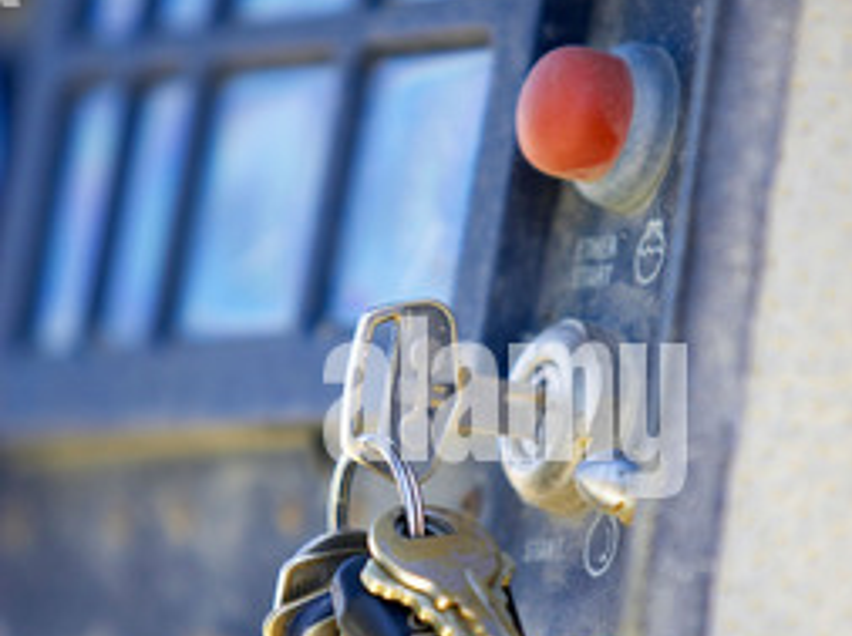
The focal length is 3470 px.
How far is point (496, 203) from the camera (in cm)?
77.8
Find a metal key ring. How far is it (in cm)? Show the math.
Pixel: (395, 476)
Edges: (331, 482), (419, 489)
Apparent span = √((419 − 331)² + (489 − 482)²) = 88 px
Physical span ≈ 1.8 cm
Distance = focal length × physical span / apparent span = 3470 × 1.8 / 88 = 71.0 cm
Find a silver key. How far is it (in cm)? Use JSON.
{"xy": [463, 607], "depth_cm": 65.2}
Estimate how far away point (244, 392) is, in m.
0.906
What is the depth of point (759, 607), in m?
0.630
